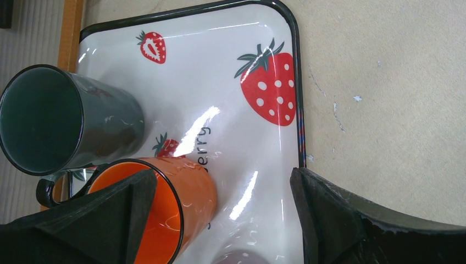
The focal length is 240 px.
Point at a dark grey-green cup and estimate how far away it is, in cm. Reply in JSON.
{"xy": [72, 118], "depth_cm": 26.0}
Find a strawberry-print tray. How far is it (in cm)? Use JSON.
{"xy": [203, 60], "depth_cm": 25.2}
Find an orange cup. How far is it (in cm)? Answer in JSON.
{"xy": [185, 198], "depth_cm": 17.1}
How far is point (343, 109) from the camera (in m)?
0.223
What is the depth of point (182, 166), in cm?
20.7
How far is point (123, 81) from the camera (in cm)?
27.2
